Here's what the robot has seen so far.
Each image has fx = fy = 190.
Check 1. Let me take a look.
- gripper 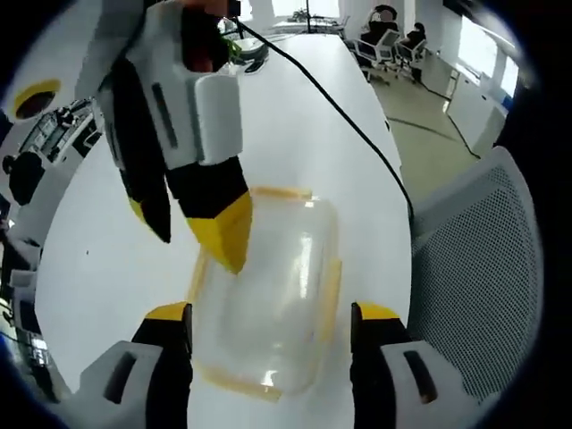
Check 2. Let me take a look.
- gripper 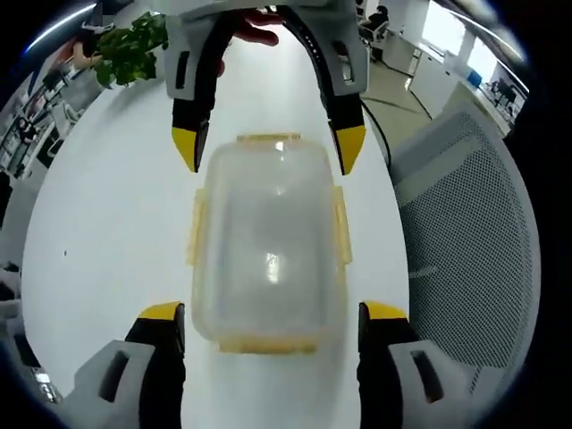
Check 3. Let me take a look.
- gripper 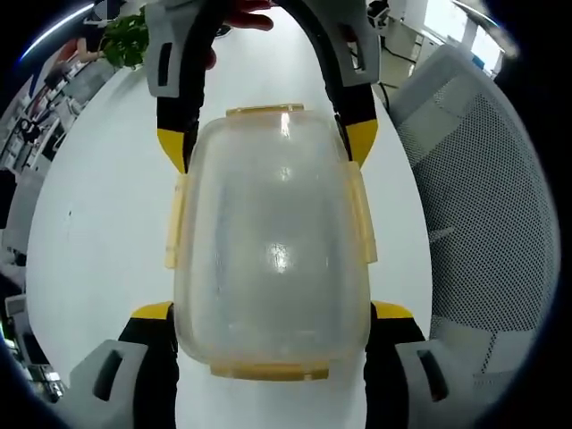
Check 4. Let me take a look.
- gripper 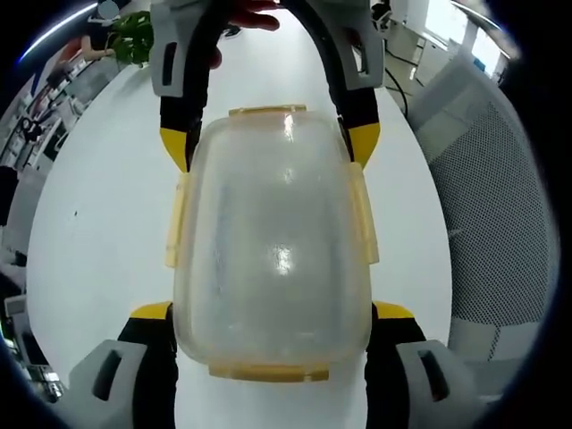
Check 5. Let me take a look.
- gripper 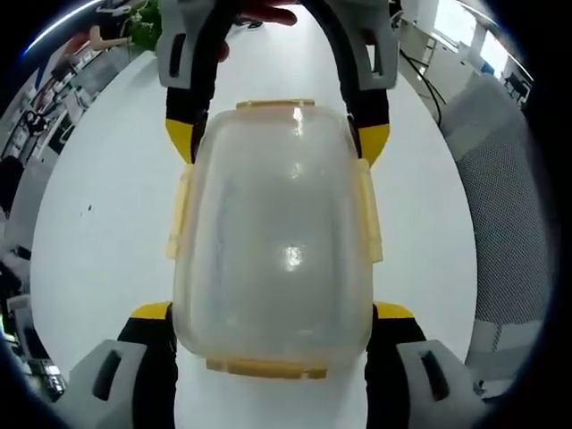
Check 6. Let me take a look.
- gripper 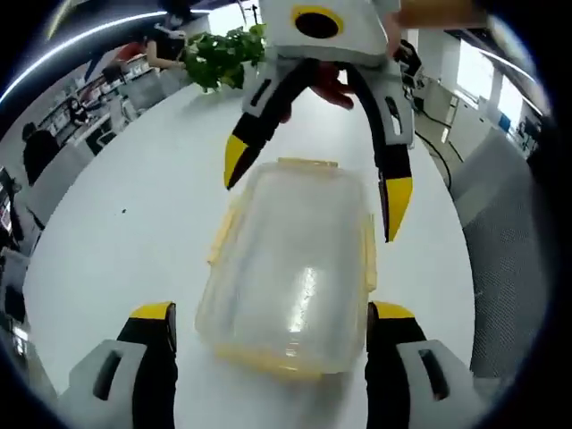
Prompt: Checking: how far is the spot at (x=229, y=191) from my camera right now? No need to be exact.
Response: 27 cm

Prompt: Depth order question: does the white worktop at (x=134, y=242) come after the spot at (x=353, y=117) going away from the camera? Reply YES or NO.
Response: NO

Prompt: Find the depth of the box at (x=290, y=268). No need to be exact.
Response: 19 cm

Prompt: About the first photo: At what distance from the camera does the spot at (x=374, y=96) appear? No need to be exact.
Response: 38 cm

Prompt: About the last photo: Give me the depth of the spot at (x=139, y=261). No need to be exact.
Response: 21 cm

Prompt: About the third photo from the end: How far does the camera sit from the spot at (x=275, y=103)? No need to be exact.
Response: 24 cm

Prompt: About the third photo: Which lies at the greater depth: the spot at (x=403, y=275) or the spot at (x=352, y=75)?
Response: the spot at (x=403, y=275)

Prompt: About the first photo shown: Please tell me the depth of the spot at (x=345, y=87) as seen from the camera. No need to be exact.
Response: 41 cm

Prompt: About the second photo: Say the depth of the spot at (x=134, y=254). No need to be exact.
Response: 20 cm

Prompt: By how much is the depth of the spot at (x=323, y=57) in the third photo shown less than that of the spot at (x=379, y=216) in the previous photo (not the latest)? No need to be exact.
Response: 10 cm

